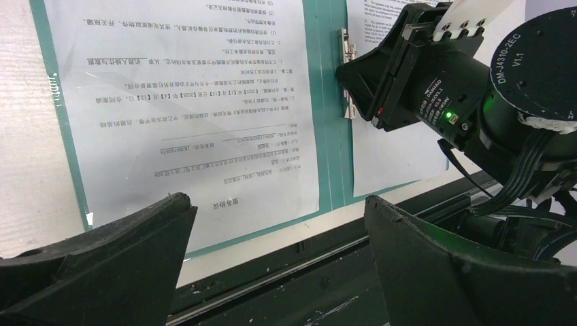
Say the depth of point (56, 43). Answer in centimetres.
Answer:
19.4 cm.
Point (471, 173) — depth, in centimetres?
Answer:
51.4 cm.
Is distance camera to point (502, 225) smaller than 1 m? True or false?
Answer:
True.
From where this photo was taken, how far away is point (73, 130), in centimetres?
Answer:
20.4 cm.
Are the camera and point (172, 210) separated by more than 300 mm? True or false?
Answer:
False.
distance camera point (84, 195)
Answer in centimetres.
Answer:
21.2 cm.
